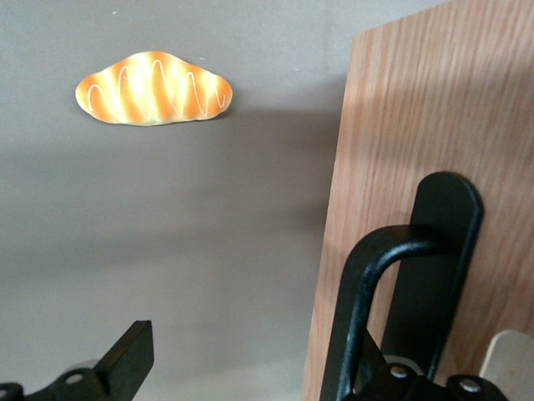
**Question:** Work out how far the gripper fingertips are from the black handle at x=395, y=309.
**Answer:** 71 mm

